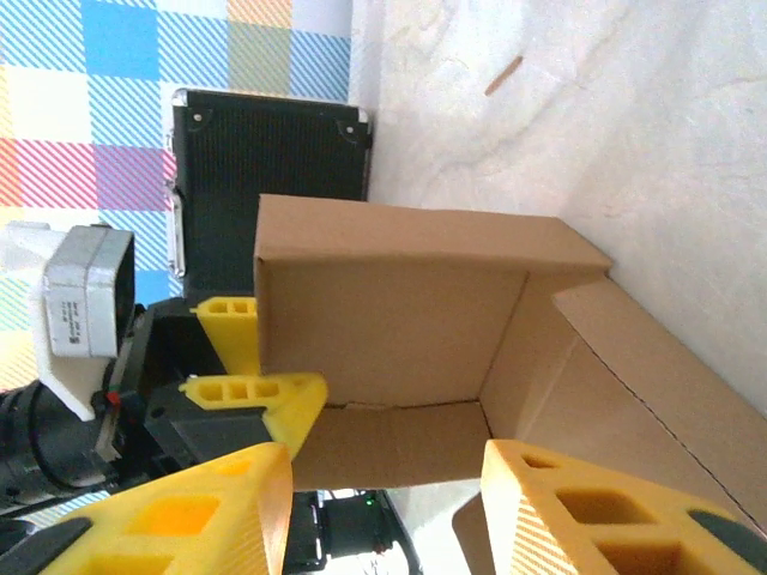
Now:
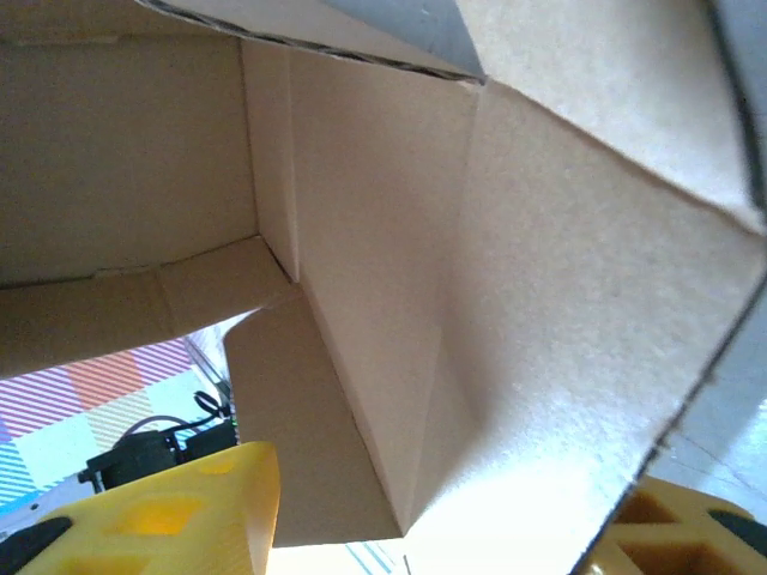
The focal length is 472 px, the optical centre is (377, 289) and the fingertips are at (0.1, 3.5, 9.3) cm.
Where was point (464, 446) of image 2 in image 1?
out of view
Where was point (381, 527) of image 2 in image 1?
out of view
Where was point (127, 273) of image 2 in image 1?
[369, 409]
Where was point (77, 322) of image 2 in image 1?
[330, 452]
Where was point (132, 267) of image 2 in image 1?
[373, 404]
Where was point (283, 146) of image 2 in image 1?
[542, 371]
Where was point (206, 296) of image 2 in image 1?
[428, 451]
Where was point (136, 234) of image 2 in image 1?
[389, 383]
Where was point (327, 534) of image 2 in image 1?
out of view
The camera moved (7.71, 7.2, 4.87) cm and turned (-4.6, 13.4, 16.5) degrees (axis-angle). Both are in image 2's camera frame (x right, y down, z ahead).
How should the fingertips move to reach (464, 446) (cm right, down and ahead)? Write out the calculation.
In image 1: out of view, so can't triangulate
Depth by eye ≈ 10.0 cm
Right of the camera = (x - centre x) * depth / focal length = (464 - 377) * 10.0 / 472 = 1.8 cm
Down from the camera = (y - centre y) * depth / focal length = (446 - 289) * 10.0 / 472 = 3.3 cm
From the fingertips = (right, down, depth) - fingertips = (1.8, 3.3, 10.0) - (0.1, 3.5, 9.3) = (1.7, -0.2, 0.7) cm
Would the fingertips close on that exact spot? maybe
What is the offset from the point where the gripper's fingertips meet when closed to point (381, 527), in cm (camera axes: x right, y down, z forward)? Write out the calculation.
In image 1: out of view, so can't triangulate
Depth by eye ≈ 15.5 cm
Right of the camera = (x - centre x) * depth / focal length = (381 - 377) * 15.5 / 472 = 0.1 cm
Down from the camera = (y - centre y) * depth / focal length = (527 - 289) * 15.5 / 472 = 7.8 cm
From the fingertips = (right, down, depth) - fingertips = (0.1, 7.8, 15.5) - (0.1, 3.5, 9.3) = (0.0, 4.3, 6.2) cm
Would the fingertips close on that exact spot? no
